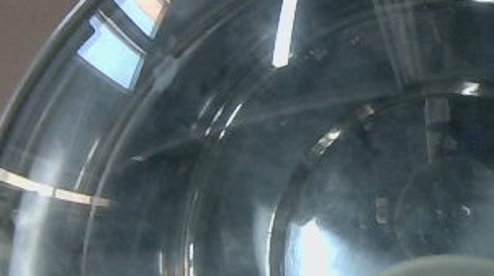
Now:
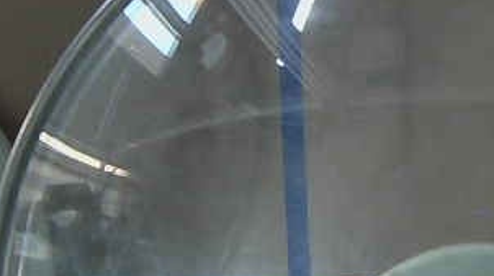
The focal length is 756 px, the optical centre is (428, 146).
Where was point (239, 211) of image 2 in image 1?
out of view
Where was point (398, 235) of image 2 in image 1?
out of view
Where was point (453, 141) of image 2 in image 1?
out of view
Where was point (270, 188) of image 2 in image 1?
out of view
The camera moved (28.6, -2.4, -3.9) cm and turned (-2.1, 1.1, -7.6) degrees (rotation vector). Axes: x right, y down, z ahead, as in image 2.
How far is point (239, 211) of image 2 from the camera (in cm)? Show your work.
Match in image 1: out of view, so can't triangulate
Depth by eye ≈ 31.2 cm
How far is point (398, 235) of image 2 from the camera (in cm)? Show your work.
Match in image 1: out of view, so can't triangulate
Depth by eye ≈ 33.5 cm
